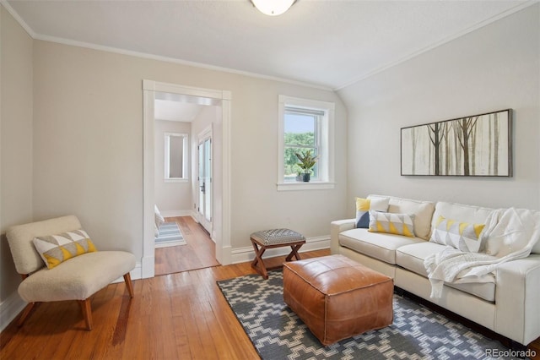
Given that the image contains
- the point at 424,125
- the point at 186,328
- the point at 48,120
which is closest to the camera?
the point at 186,328

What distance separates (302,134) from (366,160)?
1.11 m

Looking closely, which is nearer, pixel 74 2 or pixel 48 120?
pixel 74 2

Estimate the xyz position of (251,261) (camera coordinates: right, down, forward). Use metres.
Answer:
(-0.25, 1.14, 3.43)

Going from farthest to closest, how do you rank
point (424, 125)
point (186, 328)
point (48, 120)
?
point (424, 125) > point (48, 120) > point (186, 328)

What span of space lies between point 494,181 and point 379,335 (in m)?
1.92

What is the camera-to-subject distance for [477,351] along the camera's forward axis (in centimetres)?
170

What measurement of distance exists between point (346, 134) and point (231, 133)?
2067mm

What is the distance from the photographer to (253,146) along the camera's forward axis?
3.50 metres

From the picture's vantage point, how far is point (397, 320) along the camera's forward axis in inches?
80.7

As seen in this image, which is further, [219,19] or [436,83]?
[436,83]

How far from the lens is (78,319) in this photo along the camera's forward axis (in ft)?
6.79

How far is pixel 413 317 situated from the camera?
210 cm

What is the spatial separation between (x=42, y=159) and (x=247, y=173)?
7.31 feet

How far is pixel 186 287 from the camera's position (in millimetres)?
2680

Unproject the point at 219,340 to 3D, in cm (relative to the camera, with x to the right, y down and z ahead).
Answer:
(-37, 119, 183)

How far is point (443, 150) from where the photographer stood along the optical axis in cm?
286

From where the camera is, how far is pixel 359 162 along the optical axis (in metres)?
4.05

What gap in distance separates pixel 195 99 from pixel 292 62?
4.37 feet

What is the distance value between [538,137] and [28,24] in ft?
15.6

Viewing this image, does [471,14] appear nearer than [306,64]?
Yes

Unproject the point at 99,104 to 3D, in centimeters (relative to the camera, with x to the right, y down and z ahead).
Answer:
(-189, -84, 272)

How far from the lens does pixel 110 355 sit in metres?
1.66
